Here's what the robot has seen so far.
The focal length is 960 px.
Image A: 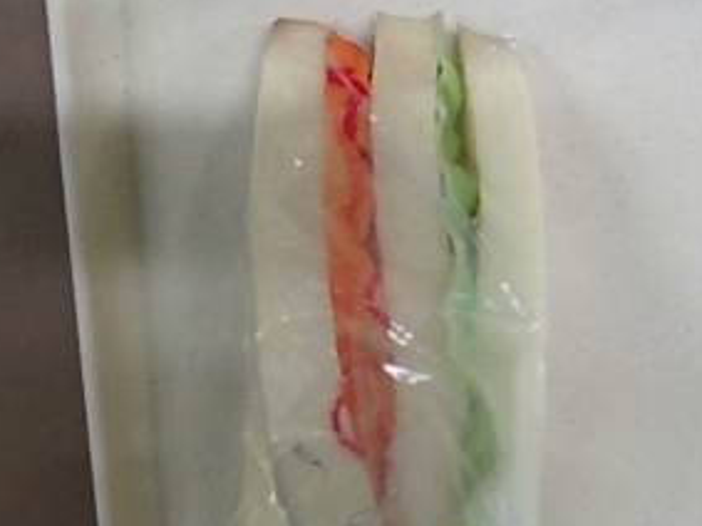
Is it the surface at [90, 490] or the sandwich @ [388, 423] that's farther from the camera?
the surface at [90, 490]
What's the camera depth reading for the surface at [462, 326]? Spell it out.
fourteen centimetres
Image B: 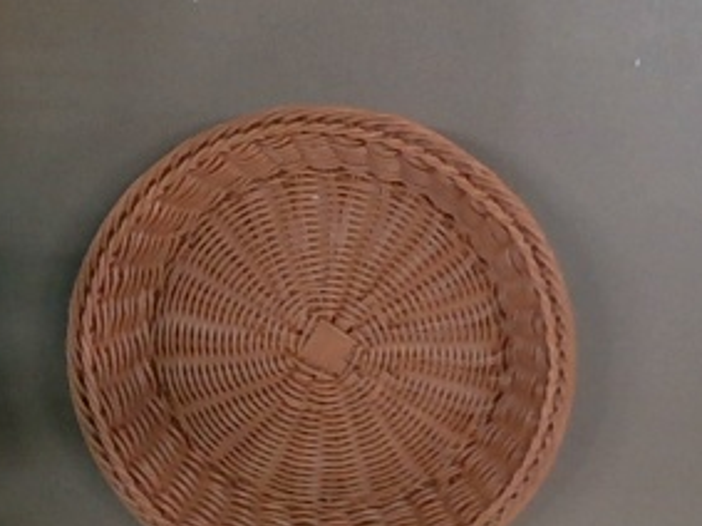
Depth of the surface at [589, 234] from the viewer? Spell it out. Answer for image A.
twenty centimetres
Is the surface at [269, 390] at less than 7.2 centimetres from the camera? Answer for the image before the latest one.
no
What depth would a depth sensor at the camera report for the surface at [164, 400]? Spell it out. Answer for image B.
sixty-two centimetres
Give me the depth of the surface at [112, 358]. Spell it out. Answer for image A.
twenty-one centimetres
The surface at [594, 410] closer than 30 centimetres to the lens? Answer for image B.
no
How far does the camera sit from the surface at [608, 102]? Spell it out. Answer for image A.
nineteen centimetres
